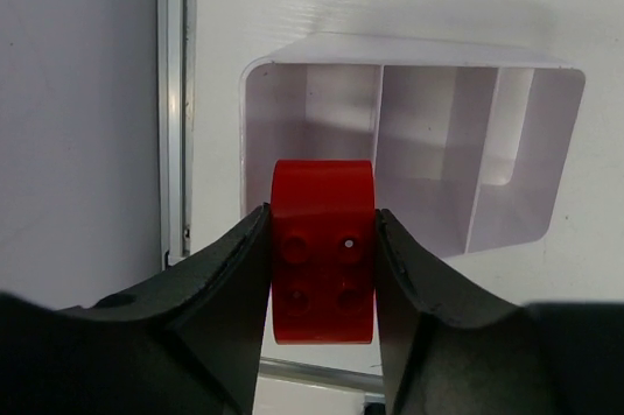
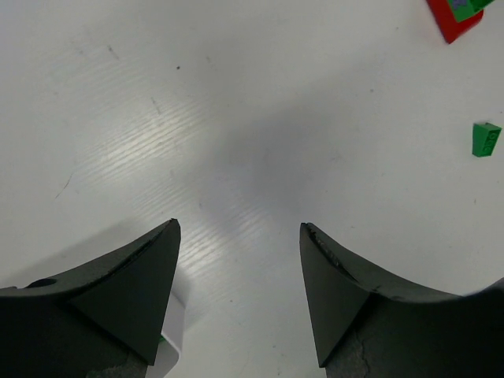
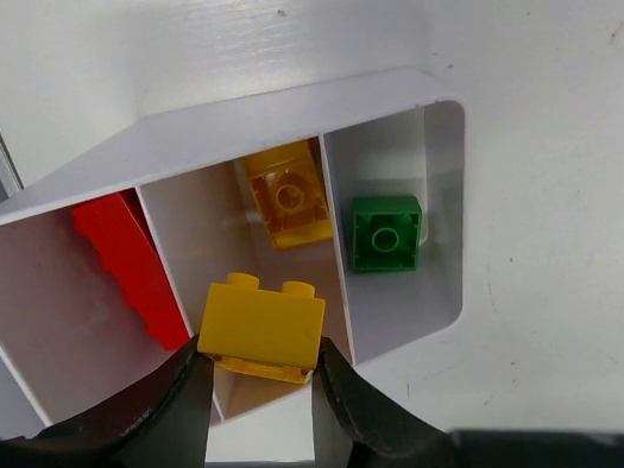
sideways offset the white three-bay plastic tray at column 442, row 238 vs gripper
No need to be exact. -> right: 8 centimetres
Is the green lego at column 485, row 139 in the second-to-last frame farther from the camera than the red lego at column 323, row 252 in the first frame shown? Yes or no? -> yes
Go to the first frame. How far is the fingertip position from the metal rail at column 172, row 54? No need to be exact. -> 21 centimetres
